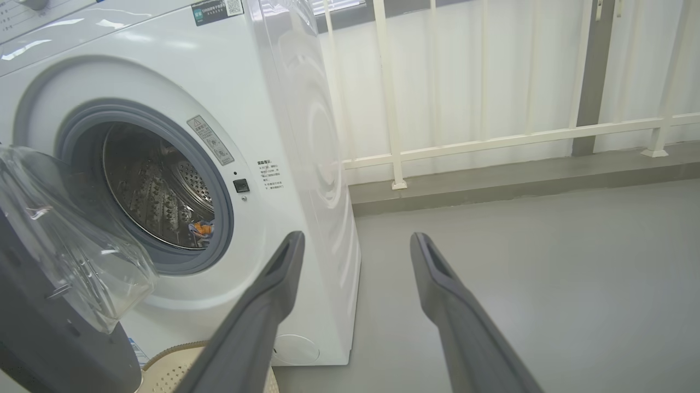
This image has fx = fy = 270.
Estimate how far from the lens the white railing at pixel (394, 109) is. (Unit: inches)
48.0 inches

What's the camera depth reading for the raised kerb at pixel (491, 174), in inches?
50.5 inches

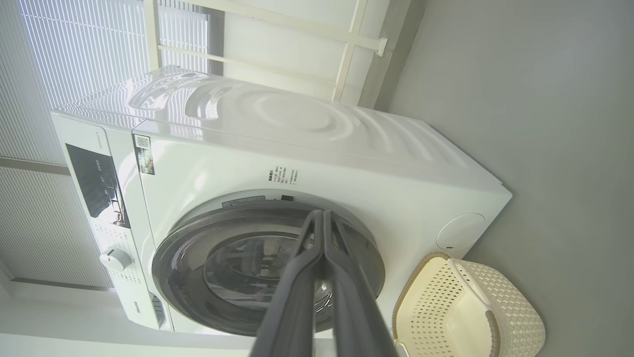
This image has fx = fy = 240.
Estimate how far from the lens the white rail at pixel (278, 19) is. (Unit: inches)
41.7 inches

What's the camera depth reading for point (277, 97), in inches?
25.9 inches

